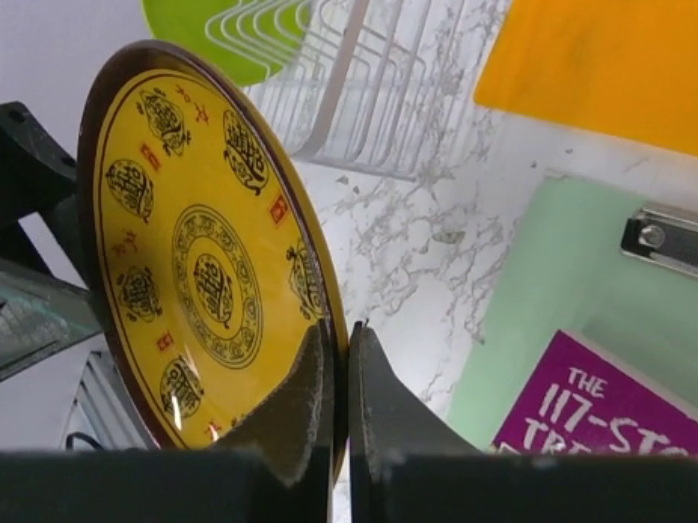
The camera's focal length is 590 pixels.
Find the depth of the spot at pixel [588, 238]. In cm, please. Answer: I'd say 31 cm.
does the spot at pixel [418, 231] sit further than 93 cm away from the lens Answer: No
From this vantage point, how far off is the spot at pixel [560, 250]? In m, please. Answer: That's 0.32 m.
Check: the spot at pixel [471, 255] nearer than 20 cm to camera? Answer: No
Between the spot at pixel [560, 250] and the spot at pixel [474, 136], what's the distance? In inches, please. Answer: Roughly 4 in.
